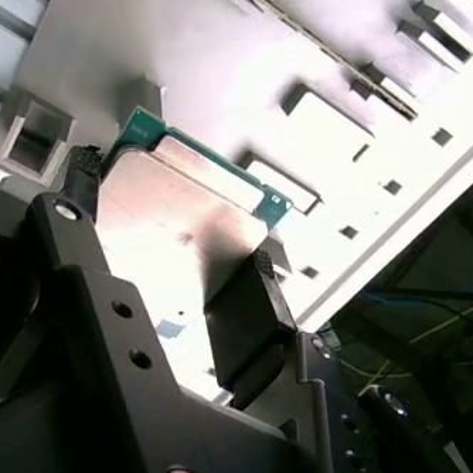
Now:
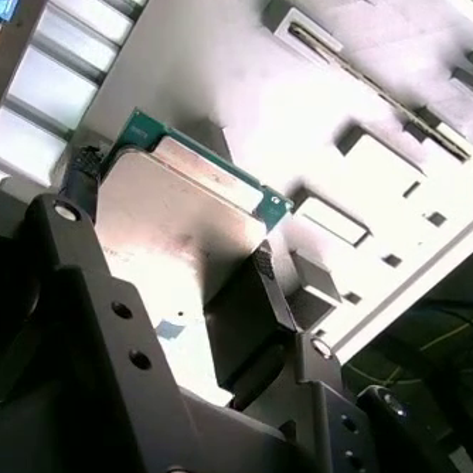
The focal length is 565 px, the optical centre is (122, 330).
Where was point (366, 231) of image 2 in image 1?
[316, 198]
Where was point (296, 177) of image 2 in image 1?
[241, 139]
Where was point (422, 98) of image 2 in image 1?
[369, 54]
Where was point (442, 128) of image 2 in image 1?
[387, 84]
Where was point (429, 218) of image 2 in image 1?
[386, 187]
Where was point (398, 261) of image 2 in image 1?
[355, 232]
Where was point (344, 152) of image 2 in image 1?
[288, 111]
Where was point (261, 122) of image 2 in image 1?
[200, 81]
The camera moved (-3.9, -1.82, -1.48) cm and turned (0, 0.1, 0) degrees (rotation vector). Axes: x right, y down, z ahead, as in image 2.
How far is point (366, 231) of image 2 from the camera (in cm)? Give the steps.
Match in image 1: (316, 198)
Lens distortion: small
With the camera's turn undone = (316, 198) rotated by (0, -0.1, 0) degrees = (315, 198)
Parallax in x = 315 - 366 = -51 px
Pixels from centre = 315 - 122 = 193 px
Depth = (focal length · move right - pixels from centre · move ahead) / parallax = (565 · (-3.9) - 193 · (-1.48)) / (-51) = (-2203.5 - (-285.64)) / (-51) = -1917.86 / (-51) = 37.6 cm
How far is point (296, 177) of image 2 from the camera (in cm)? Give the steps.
Match in image 1: (241, 139)
Lens distortion: small
With the camera's turn undone = (241, 139) rotated by (0, -0.1, 0) degrees = (240, 139)
Parallax in x = 240 - 296 = -56 px
Pixels from centre = 240 - 122 = 118 px
Depth = (focal length · move right - pixels from centre · move ahead) / parallax = (565 · (-3.9) - 118 · (-1.48)) / (-56) = (-2203.5 - (-174.64)) / (-56) = -2028.86 / (-56) = 36.2 cm
